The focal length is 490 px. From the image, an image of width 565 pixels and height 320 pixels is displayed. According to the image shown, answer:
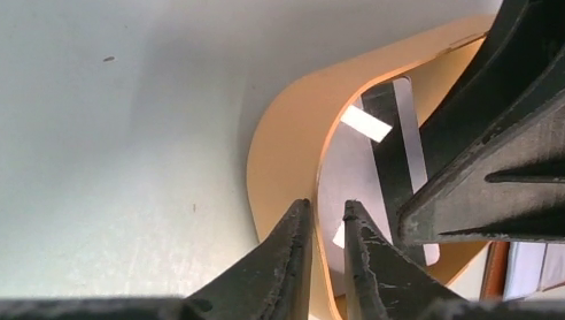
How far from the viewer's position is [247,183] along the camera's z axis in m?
0.188

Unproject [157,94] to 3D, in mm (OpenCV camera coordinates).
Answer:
(-39, -21, 160)

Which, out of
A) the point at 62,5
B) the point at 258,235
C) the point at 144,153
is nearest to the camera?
the point at 62,5

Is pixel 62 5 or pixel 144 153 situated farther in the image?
pixel 144 153

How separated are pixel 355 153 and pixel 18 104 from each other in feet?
0.361

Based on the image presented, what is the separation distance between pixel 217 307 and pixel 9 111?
0.307 ft

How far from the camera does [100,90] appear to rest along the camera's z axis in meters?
0.149

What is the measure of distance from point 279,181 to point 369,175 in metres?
0.047

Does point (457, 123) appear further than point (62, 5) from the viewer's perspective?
Yes

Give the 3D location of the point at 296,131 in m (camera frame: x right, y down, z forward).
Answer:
(0.005, -0.009, 0.159)

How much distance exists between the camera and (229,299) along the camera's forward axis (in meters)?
0.077

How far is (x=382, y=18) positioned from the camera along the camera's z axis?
222 mm

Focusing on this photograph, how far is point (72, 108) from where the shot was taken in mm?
145

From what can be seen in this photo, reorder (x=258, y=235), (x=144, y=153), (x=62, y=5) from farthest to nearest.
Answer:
(x=258, y=235) → (x=144, y=153) → (x=62, y=5)

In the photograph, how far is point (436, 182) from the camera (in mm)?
163

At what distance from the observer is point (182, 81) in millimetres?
165

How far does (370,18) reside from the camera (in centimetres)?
21.7

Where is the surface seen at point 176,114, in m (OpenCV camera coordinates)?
(-0.034, -0.015, 0.165)

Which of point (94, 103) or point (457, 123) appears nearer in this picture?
point (94, 103)

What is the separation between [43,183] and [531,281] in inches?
13.30

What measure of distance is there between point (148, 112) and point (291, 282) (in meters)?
0.093

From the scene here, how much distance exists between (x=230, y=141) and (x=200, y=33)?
0.127 feet

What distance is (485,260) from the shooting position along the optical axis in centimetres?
32.4
